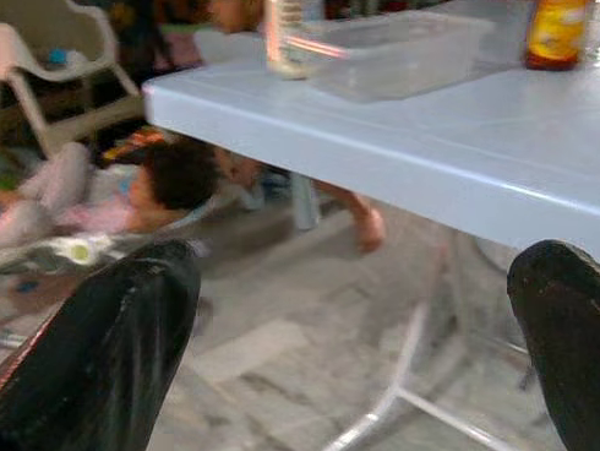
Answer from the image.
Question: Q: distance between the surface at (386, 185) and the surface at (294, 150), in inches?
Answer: Best guess: 3.7 in.

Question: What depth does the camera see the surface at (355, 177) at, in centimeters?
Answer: Close to 38.3 cm.

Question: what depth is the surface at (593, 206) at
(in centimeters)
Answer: That's 27.2 cm.

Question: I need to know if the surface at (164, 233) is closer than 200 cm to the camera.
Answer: yep

